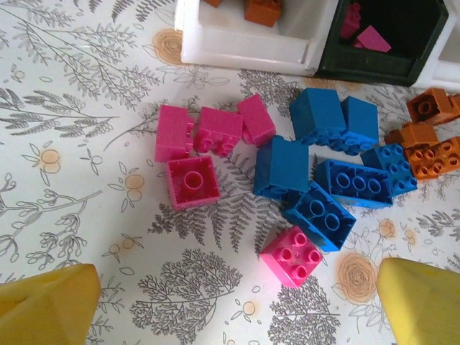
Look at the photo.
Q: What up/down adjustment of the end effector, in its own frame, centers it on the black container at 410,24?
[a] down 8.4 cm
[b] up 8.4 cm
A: [b] up 8.4 cm
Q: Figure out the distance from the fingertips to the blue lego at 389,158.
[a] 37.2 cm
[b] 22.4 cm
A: [b] 22.4 cm
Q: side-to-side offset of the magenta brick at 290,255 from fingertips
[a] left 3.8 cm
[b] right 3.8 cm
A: [b] right 3.8 cm
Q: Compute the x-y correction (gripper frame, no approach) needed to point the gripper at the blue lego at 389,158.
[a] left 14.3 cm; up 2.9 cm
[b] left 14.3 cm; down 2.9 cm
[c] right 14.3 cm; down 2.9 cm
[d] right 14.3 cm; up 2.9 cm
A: [c] right 14.3 cm; down 2.9 cm
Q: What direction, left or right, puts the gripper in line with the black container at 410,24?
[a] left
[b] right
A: [b] right
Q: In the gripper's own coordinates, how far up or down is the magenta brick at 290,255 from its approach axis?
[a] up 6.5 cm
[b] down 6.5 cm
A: [b] down 6.5 cm
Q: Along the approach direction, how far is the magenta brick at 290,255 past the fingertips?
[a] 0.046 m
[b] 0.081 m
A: [b] 0.081 m
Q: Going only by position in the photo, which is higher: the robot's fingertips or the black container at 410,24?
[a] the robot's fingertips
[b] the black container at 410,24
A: [b] the black container at 410,24
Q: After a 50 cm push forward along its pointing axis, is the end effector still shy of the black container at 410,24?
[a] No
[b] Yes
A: [a] No
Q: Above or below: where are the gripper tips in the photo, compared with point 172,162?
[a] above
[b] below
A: [b] below
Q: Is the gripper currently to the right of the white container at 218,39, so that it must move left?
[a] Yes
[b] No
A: [a] Yes
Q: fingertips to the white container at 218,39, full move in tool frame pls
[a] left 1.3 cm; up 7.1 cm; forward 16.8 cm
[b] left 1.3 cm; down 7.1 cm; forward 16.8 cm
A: [a] left 1.3 cm; up 7.1 cm; forward 16.8 cm
